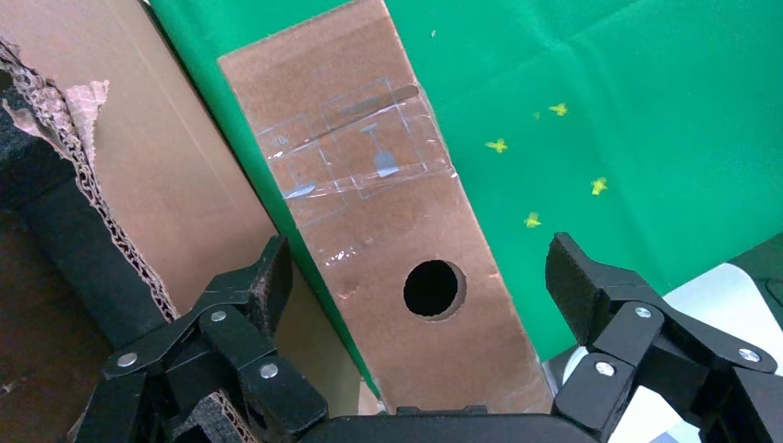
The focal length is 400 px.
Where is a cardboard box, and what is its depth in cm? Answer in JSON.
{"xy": [324, 85], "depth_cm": 12.6}
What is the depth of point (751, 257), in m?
0.418
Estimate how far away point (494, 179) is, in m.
0.371
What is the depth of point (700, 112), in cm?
37.6
